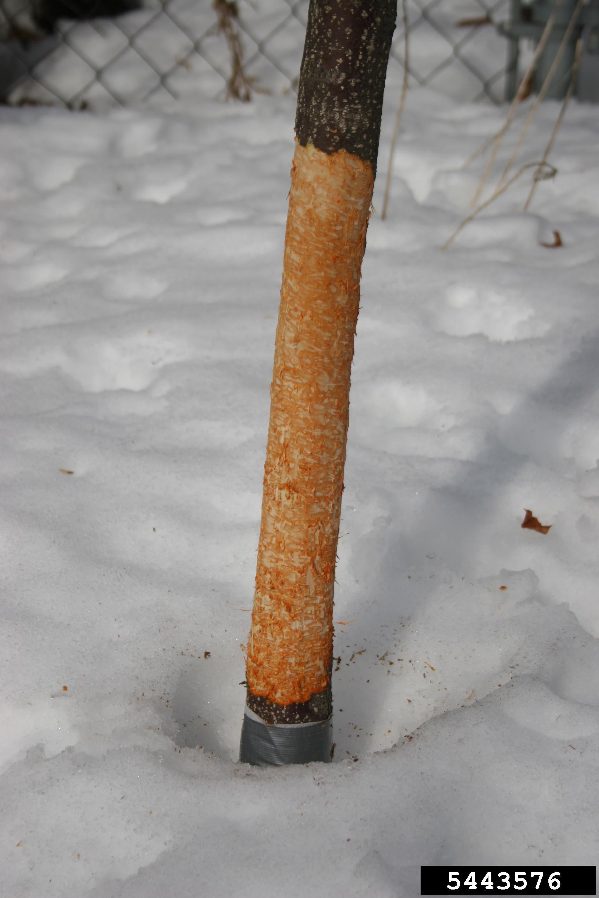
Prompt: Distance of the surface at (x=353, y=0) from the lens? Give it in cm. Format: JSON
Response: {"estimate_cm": 56}

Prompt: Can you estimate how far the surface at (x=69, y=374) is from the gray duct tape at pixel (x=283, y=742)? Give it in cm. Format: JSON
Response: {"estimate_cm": 48}

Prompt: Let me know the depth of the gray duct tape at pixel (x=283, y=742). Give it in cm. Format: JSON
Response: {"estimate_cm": 72}

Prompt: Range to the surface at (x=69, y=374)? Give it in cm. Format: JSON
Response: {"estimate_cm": 107}

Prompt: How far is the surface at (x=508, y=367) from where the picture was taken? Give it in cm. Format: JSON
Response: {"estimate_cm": 105}

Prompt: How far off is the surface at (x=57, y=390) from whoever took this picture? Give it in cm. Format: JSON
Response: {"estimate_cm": 105}

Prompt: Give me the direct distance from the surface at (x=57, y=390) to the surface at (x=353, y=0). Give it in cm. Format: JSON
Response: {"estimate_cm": 57}

